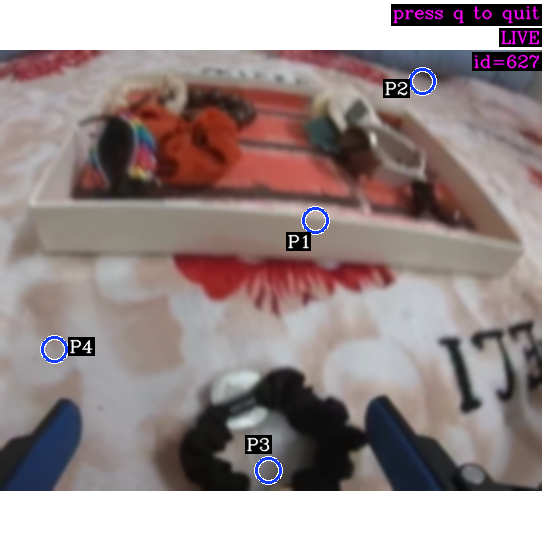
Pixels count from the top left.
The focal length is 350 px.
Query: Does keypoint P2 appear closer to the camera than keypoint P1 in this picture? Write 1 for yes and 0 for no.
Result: 0
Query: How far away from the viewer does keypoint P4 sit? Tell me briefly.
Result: 12.9 centimetres, roughly.
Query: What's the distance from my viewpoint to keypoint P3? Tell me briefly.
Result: Approximately 11.4 centimetres.
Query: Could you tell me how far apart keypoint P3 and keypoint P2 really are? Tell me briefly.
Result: 94.4 centimetres
